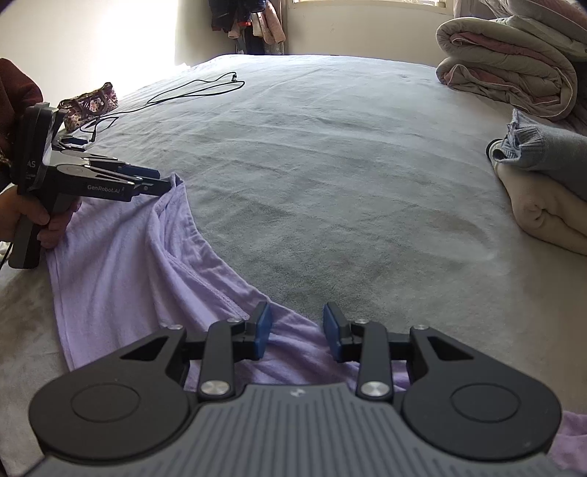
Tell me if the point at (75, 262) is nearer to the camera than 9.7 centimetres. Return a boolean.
false
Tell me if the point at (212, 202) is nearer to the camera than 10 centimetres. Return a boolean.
false
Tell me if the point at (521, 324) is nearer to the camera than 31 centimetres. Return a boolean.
true
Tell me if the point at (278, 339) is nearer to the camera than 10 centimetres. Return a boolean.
false
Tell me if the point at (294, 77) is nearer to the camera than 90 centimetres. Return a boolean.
true
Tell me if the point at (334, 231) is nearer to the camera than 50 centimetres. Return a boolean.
true
